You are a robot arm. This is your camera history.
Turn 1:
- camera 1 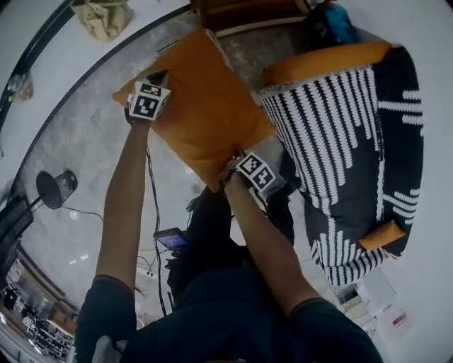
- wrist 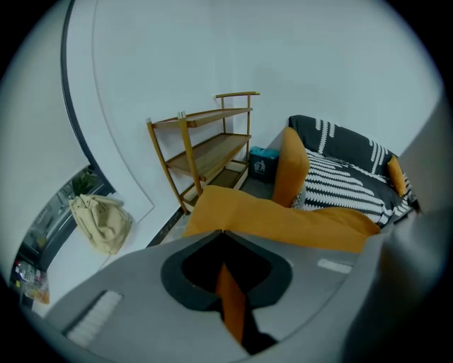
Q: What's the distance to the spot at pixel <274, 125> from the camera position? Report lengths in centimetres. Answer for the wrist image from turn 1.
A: 85.3
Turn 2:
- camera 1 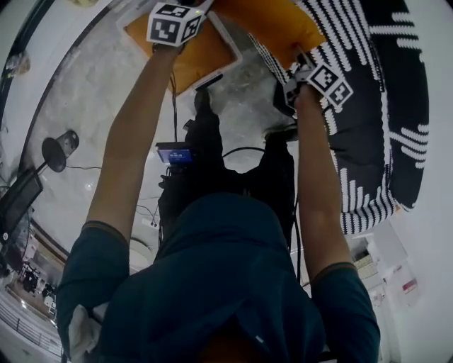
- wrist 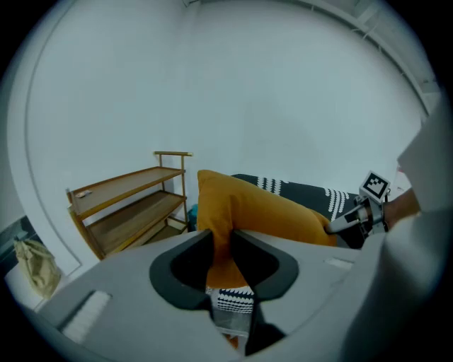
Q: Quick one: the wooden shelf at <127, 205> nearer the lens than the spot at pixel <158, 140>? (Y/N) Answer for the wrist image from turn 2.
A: Y
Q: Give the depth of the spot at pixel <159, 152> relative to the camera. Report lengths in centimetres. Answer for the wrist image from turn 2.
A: 75.2
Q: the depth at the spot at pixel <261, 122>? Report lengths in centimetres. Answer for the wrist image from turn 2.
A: 69.9
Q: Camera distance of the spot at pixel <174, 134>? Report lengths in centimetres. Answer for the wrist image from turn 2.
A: 84.7
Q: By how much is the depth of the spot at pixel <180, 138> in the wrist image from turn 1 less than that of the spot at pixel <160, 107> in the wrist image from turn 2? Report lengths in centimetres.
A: 11.1
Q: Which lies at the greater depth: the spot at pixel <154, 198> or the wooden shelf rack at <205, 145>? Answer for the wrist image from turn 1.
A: wooden shelf rack at <205, 145>
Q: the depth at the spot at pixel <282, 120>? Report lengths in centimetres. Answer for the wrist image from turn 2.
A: 66.6
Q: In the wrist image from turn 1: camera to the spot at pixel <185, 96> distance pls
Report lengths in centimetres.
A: 51.8
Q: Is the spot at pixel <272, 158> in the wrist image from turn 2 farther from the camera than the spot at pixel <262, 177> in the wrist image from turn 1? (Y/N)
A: N
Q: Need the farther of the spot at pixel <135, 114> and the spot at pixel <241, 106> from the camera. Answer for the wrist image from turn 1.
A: spot at pixel <241, 106>
